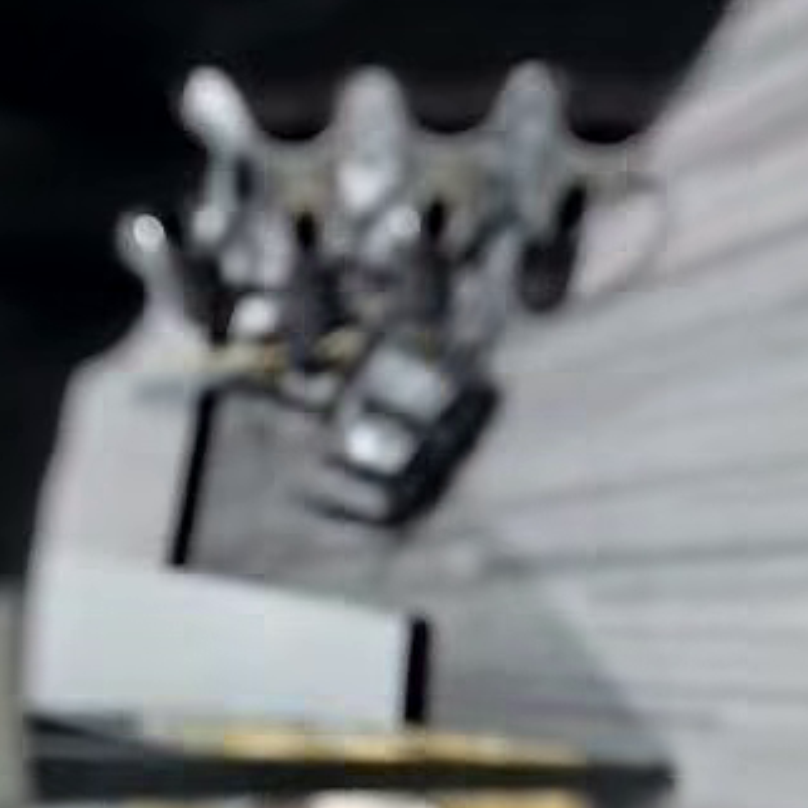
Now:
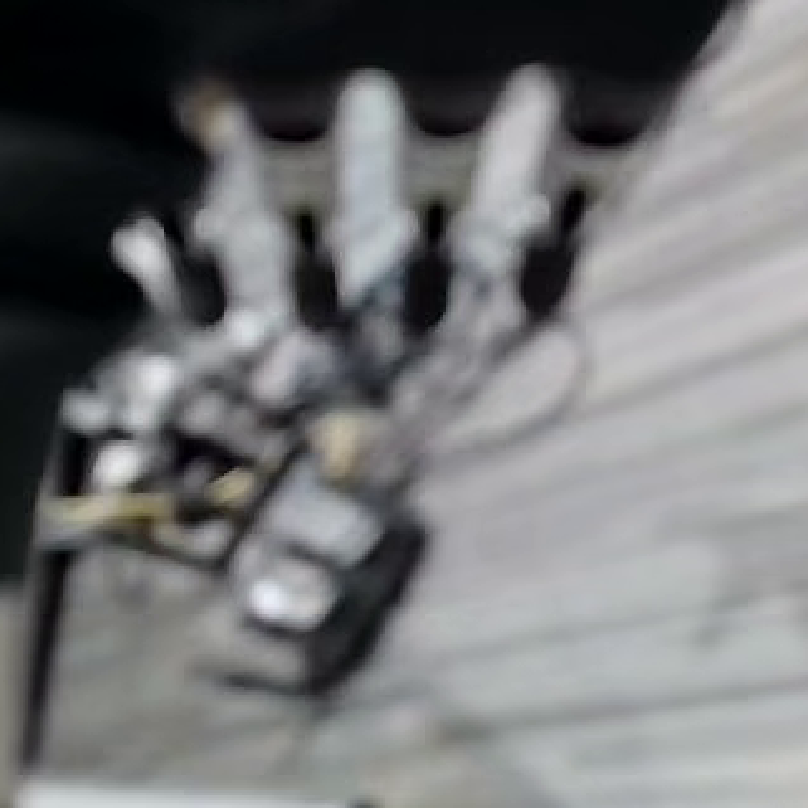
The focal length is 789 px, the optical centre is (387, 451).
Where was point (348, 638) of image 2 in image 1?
[423, 481]
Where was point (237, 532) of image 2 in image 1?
[342, 384]
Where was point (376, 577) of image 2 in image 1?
[449, 431]
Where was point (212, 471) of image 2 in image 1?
[328, 326]
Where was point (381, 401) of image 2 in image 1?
[472, 264]
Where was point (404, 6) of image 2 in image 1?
on the gripper
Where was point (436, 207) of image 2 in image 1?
on the gripper
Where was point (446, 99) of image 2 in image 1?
on the gripper
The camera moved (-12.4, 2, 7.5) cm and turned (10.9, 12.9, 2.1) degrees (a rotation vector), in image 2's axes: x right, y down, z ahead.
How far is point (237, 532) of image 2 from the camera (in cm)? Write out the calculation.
Same point in image 1: (342, 384)
Lens distortion: small
With the camera's turn undone = (342, 384) rotated by (-10.9, -12.9, -2.1) degrees = (158, 541)
Parallax in x = 158 - 237 = -79 px
Pixels from centre = 158 - 387 = -229 px
Depth = (focal length × move right - pixels from centre × move ahead) / parallax = (789 × (-12.4) - (-229) × 7.5) / (-79) = (-9783.6 - (-1717.5)) / (-79) = -8066.1 / (-79) = 102.1 cm
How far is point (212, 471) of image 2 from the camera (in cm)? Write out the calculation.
Same point in image 1: (328, 326)
Lens distortion: small
With the camera's turn undone = (328, 326) rotated by (-10.9, -12.9, -2.1) degrees = (142, 481)
Parallax in x = 142 - 212 = -70 px
Pixels from centre = 142 - 387 = -245 px
Depth = (focal length × move right - pixels from centre × move ahead) / parallax = (789 × (-12.4) - (-245) × 7.5) / (-70) = (-9783.6 - (-1837.5)) / (-70) = -7946.1 / (-70) = 113.5 cm
